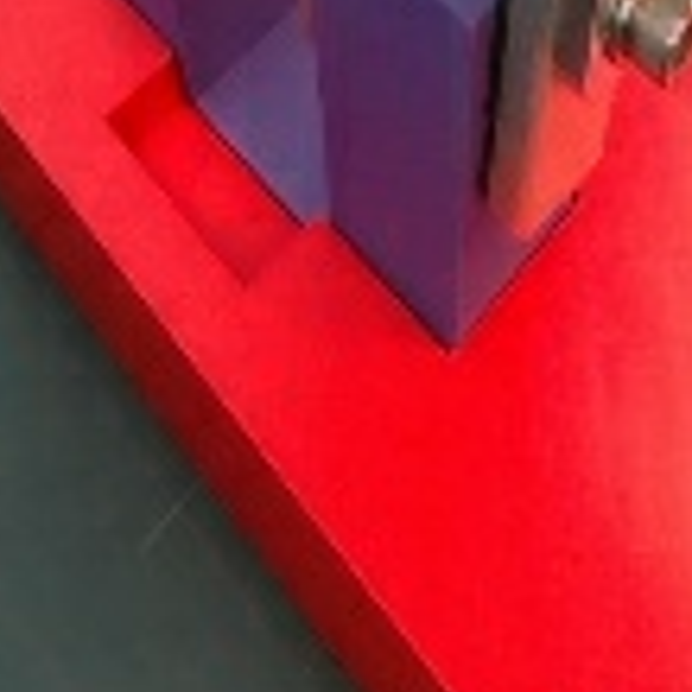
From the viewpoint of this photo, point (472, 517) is 0.149 m away.
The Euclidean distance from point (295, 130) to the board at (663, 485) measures 0.091 m.
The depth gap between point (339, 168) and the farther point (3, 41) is 0.029 m.
